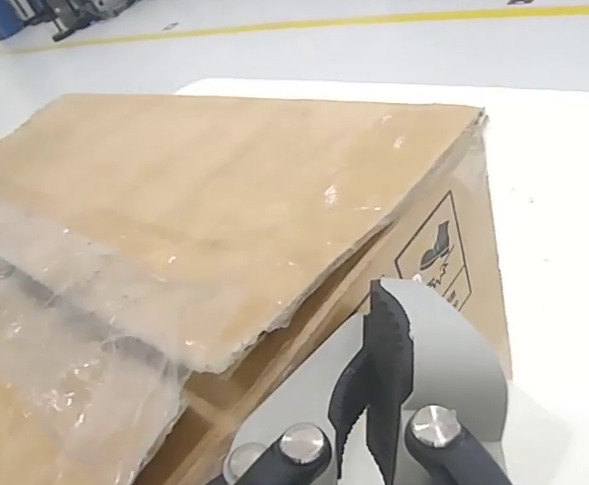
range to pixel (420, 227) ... 14.2 cm
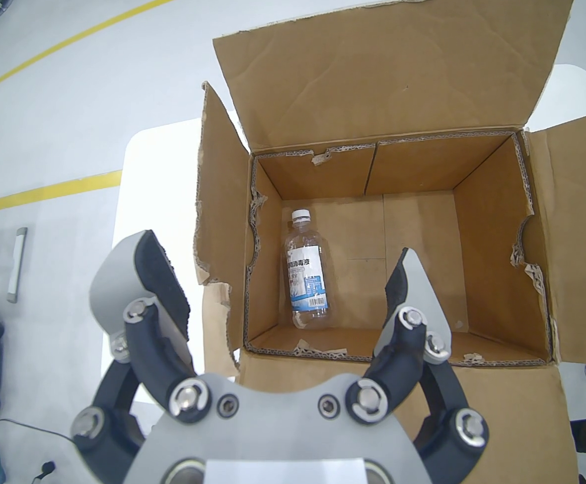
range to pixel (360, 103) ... 24.2 cm
